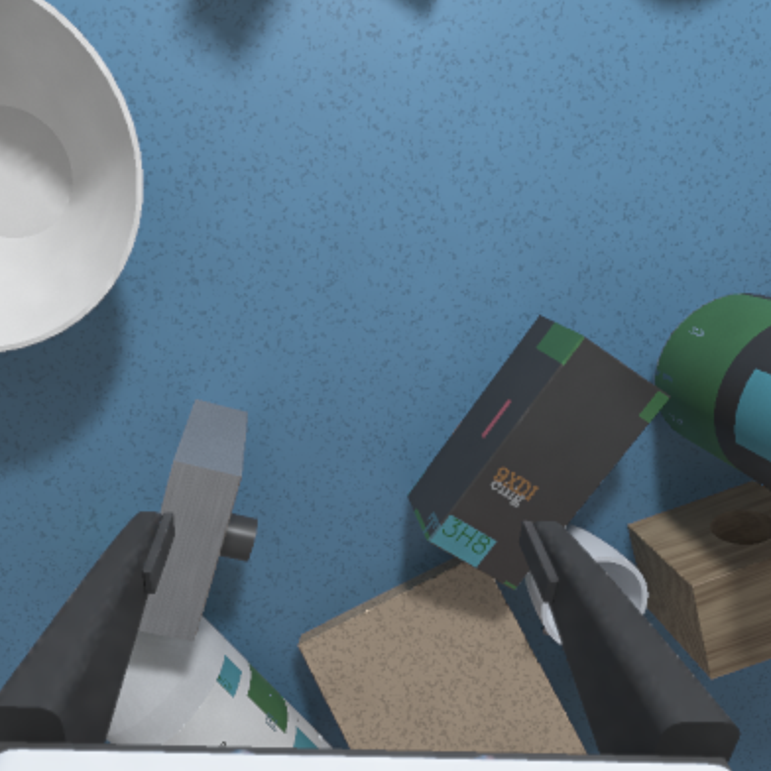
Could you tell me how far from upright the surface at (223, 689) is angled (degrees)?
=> approx. 29°
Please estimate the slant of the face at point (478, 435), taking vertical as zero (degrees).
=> approx. 0°
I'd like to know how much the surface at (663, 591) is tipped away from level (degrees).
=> approx. 90°
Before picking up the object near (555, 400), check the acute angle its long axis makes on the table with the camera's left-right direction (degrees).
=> approx. 55°
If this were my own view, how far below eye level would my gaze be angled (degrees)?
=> approx. 70°
